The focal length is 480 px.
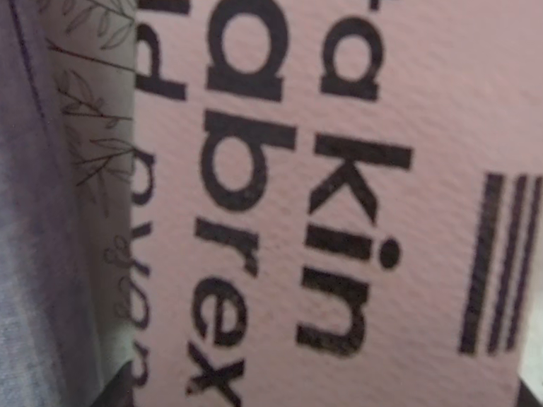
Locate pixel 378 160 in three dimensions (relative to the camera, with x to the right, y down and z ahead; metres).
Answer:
(0.015, -0.006, 0.063)

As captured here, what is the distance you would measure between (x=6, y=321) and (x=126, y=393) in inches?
0.92

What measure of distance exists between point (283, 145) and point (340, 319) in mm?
24

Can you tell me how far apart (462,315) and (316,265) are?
0.020 metres

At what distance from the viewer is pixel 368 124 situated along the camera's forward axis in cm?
6.2

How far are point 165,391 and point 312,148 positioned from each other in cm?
4.2

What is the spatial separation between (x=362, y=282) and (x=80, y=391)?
6.6cm

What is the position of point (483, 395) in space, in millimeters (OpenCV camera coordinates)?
(29, 24, 68)

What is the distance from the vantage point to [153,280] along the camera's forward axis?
76 millimetres

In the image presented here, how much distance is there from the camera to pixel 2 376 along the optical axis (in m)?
0.092

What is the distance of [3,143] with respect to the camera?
0.080m

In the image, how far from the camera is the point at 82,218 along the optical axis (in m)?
0.114

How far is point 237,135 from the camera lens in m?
0.067

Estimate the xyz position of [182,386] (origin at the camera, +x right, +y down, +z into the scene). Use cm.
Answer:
(-1.3, 2.5, 7.9)

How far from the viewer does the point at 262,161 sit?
67mm

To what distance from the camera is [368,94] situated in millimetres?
61

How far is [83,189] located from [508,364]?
0.294ft

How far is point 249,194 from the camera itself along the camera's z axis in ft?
0.225
